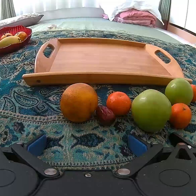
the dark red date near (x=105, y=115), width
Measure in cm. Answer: 2.8 centimetres.
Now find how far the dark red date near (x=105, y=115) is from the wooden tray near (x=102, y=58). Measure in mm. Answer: 193 millimetres.
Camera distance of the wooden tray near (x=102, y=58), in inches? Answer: 11.8 inches.
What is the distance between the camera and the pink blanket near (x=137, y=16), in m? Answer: 1.040 metres.
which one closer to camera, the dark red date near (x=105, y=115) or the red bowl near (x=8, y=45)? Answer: The dark red date.
